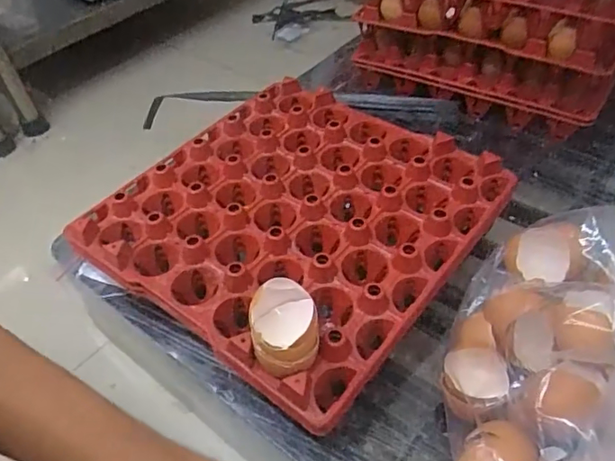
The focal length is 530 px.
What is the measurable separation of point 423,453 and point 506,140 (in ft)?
1.252

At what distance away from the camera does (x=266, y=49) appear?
1.042 metres

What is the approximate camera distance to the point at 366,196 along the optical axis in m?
0.463

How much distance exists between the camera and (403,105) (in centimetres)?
64.0

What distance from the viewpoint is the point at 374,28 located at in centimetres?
61.5

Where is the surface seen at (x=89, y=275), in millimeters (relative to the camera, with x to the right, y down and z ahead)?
(-205, 42, 501)

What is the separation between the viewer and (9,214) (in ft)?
2.859

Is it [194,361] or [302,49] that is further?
[302,49]

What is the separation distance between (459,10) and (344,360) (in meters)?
0.381

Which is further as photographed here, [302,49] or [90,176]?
[302,49]

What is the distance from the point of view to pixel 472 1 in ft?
1.723

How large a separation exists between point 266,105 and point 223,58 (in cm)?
53.6

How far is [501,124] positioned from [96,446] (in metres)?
0.522

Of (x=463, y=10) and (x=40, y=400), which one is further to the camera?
(x=463, y=10)

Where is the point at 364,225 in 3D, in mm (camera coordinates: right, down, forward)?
(45, -4, 421)

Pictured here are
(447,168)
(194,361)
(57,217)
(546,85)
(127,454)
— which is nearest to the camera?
(127,454)

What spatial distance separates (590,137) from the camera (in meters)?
0.555

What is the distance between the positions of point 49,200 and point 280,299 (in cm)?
66.6

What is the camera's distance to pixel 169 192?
487mm

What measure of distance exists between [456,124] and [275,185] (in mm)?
258

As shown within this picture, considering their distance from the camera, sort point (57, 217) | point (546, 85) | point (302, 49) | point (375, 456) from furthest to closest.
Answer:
point (302, 49)
point (57, 217)
point (546, 85)
point (375, 456)

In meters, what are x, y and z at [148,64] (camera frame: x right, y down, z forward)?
(-0.313, -0.326, 1.046)

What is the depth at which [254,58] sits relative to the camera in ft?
3.451
